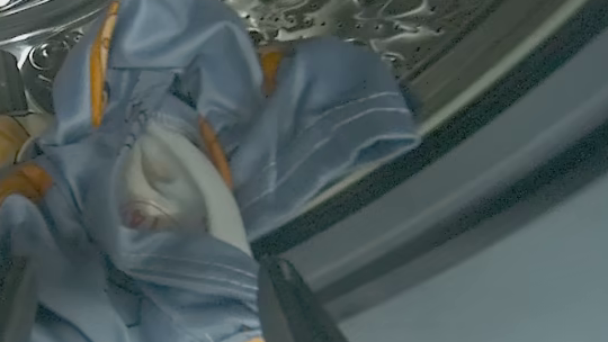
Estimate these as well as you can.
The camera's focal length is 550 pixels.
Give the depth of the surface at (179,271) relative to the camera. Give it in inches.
6.3
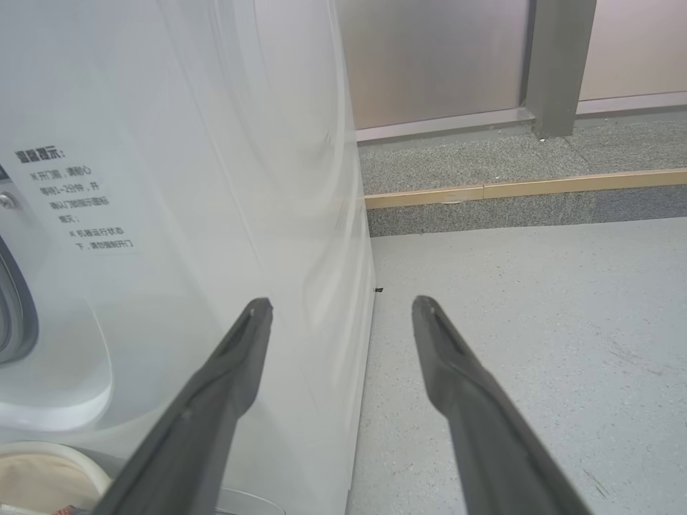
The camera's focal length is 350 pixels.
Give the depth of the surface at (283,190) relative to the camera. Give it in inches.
10.3
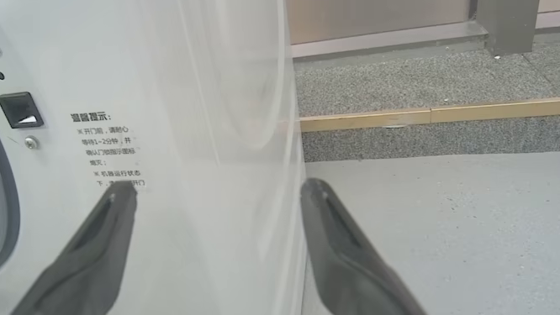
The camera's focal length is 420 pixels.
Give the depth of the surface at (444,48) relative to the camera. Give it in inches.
44.8
